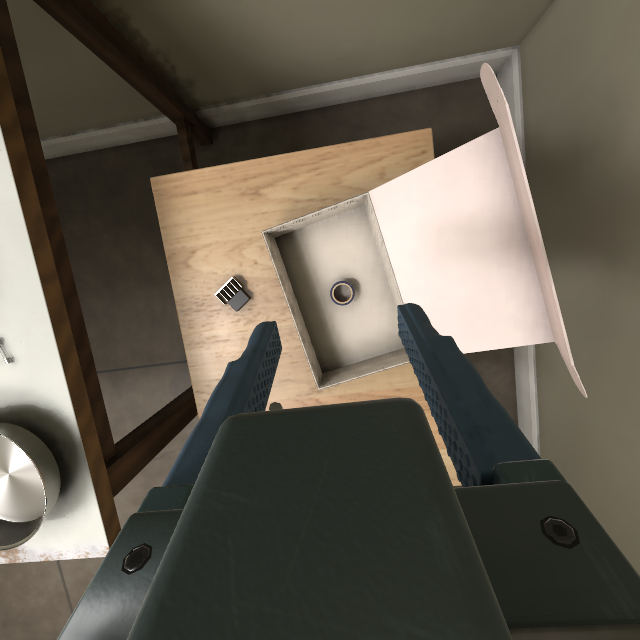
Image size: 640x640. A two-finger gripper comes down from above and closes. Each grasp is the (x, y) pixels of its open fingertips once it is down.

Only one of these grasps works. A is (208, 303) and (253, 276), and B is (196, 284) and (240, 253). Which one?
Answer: A

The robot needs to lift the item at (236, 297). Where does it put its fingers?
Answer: [[221, 308], [249, 280]]

